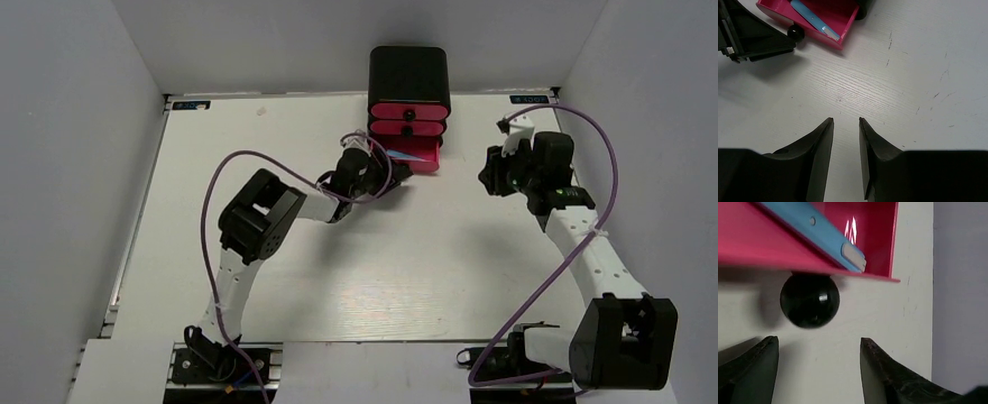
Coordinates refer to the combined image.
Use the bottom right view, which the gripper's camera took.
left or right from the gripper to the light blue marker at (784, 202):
Left.
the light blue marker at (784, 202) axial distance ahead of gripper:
5 cm.
